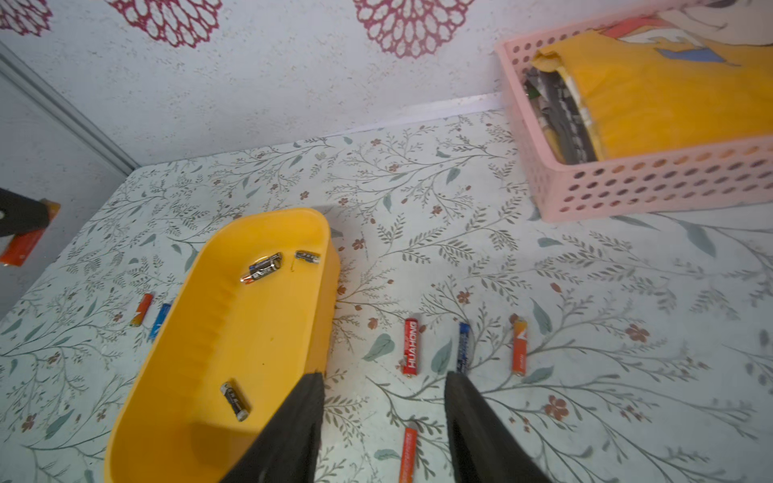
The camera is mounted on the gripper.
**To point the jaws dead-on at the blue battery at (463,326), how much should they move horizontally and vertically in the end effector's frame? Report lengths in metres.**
The alignment correction needed for the blue battery at (463,326) in gripper coordinates is 0.073 m to the right and 0.095 m down.

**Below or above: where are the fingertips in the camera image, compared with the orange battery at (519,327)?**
The fingertips appear below the orange battery at (519,327) in the camera image.

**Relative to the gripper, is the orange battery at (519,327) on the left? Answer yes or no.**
no

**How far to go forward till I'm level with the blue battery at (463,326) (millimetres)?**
Approx. 129 mm.

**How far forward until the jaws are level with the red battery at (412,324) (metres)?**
0.136 m more.

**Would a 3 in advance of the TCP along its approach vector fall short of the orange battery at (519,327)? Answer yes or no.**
yes

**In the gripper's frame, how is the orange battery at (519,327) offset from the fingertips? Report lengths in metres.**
Shift 0.119 m to the right, 0.086 m down and 0.119 m forward.

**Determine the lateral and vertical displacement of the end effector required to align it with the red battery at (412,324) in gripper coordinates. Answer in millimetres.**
In gripper coordinates, pointing the fingers straight at the red battery at (412,324) calls for a shift of 26 mm to the right and 99 mm down.

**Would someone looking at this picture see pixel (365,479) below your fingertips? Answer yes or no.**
Yes.

